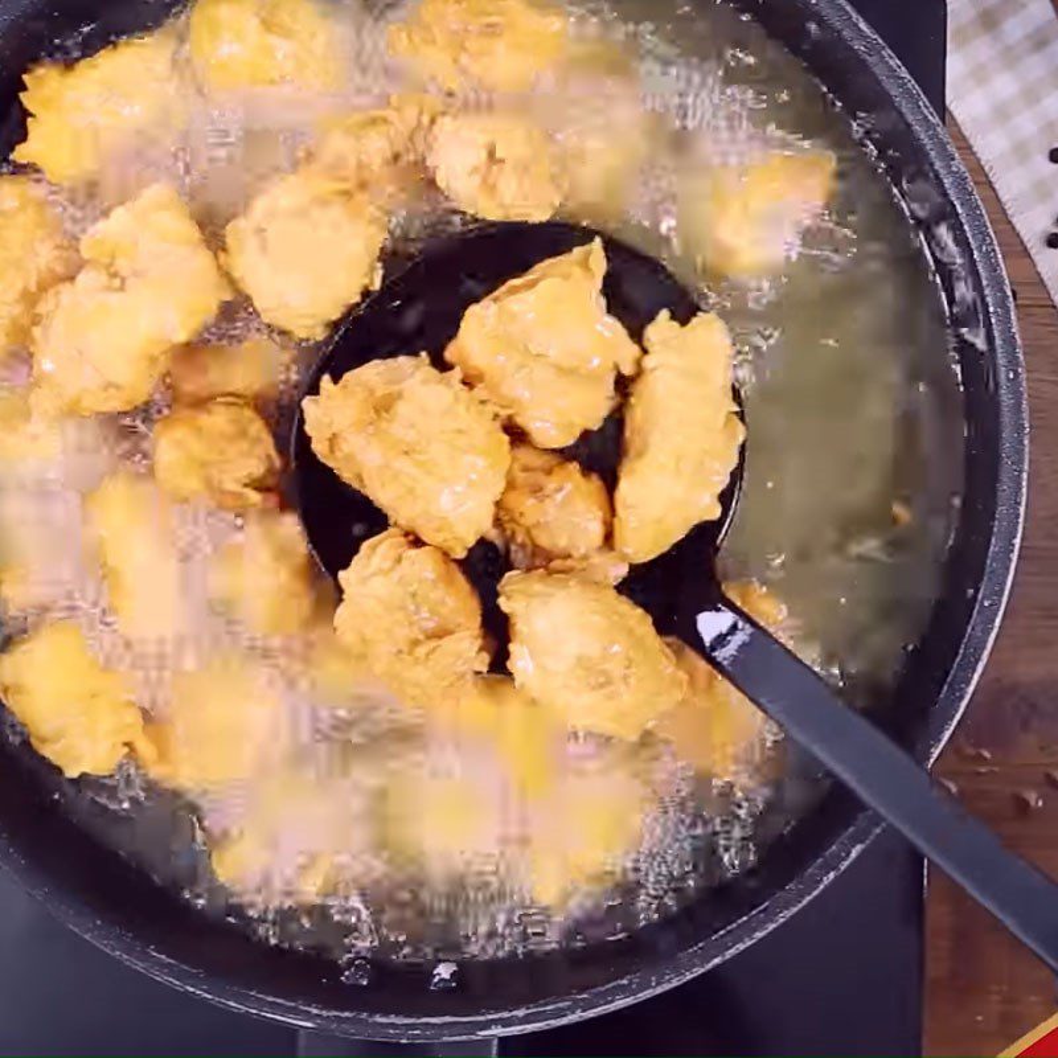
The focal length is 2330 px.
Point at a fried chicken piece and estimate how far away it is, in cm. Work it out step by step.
Position in the image: (677, 435)
Opposite edges: (648, 560), (701, 314)
Span in the image = sqrt((701 - 648)**2 + (560 - 314)**2) = 252 px
Actual span ~ 6.1 cm
Distance = focal length * actual span / span in the image = 2330 * 6.1 / 252 = 56.4 cm
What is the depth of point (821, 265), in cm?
60.4
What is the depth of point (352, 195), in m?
0.58
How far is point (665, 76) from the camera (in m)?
0.60
